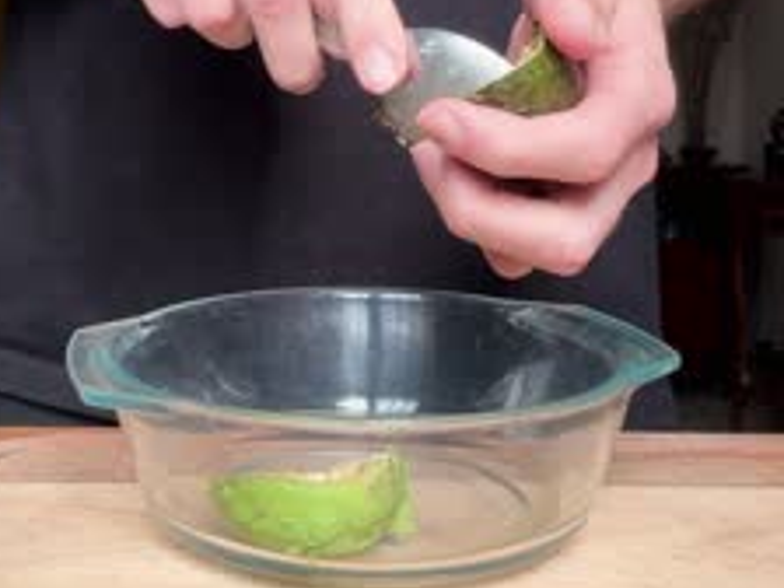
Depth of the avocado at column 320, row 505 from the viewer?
94.6 centimetres from the camera.
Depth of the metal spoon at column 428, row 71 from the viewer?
100.4 centimetres from the camera.
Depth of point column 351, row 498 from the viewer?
94.6 centimetres from the camera.
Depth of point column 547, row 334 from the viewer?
107.9 centimetres from the camera.
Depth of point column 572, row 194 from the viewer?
96.5 centimetres from the camera.
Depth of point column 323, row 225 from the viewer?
120.0 centimetres from the camera.
